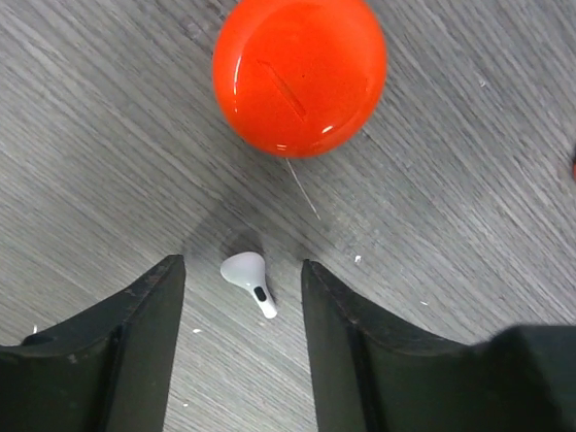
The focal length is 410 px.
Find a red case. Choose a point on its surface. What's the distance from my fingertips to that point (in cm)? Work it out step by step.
Where the fingertips would meet: pixel (240, 266), depth ≈ 14.9 cm
Red case: pixel (300, 64), depth ≈ 10.6 cm
Ahead = object depth - fingertip depth = 10.6 - 14.9 = -4.3 cm
Right of the fingertips ≈ 1.6 cm
Down from the fingertips ≈ -5.8 cm
Total distance = √(ahead² + right² + down²) = √((-4.3)² + 1.6² + (-5.8)²) = 7.4 cm
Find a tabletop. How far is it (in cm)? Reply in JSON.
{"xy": [40, 126], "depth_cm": 13.4}
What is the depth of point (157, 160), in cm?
13.9
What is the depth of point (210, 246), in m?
0.153
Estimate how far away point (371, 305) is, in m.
0.098
